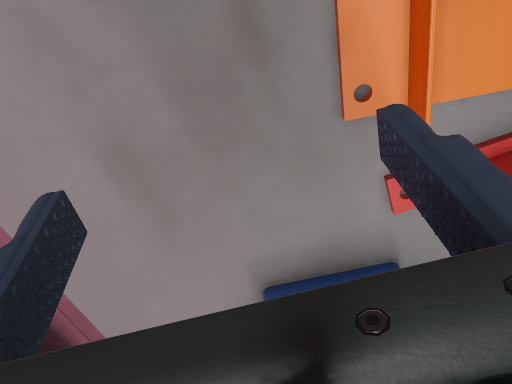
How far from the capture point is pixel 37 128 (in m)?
0.229

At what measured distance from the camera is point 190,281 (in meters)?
0.296

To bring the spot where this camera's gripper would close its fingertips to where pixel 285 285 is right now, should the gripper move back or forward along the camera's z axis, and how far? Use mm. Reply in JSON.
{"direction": "forward", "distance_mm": 148}

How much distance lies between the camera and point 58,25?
20.3 cm

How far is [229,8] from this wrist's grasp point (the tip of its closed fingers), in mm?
98

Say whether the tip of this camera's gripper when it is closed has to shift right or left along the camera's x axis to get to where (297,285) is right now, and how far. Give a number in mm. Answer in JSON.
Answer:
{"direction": "right", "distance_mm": 40}

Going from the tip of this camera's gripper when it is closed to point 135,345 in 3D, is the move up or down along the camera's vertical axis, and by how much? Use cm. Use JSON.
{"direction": "down", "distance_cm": 3.0}

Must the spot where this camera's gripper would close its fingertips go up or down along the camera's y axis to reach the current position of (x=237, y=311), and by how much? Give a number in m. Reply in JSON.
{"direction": "down", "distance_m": 0.025}

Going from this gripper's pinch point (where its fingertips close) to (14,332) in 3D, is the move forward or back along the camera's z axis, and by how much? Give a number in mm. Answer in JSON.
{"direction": "back", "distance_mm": 45}

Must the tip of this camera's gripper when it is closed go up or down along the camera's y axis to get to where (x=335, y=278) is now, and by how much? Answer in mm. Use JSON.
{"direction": "down", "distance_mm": 67}

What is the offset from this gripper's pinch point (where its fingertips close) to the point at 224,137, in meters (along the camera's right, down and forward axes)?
(-0.007, -0.024, 0.089)

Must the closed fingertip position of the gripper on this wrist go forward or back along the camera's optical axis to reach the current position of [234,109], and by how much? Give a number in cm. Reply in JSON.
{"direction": "forward", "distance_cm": 8.1}

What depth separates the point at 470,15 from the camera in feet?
0.694

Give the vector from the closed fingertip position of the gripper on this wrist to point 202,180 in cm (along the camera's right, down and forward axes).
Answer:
(-2.1, 0.0, 10.3)

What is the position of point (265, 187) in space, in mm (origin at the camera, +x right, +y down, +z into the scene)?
(6, -3, 261)

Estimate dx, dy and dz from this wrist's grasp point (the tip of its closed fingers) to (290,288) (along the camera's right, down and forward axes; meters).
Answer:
(0.035, 0.074, 0.145)

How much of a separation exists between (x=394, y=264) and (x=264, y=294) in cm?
9.3

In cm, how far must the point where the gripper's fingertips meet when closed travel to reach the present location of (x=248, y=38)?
9.4
